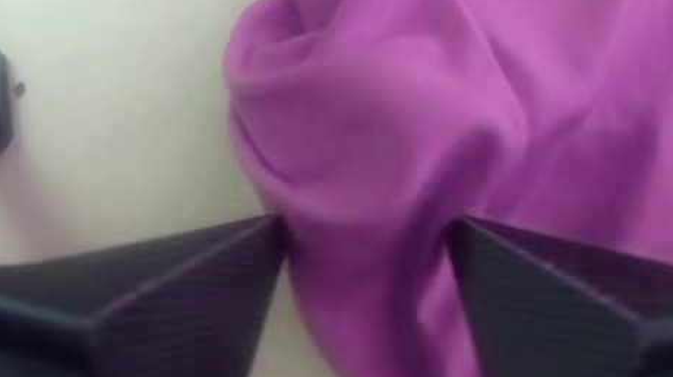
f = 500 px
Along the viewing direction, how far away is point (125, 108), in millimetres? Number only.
158
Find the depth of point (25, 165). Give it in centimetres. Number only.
17
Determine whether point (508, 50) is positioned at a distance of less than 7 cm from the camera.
No.
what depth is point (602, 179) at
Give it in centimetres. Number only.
11
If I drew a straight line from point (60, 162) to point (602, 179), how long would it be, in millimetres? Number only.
175
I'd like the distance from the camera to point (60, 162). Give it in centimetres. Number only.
17
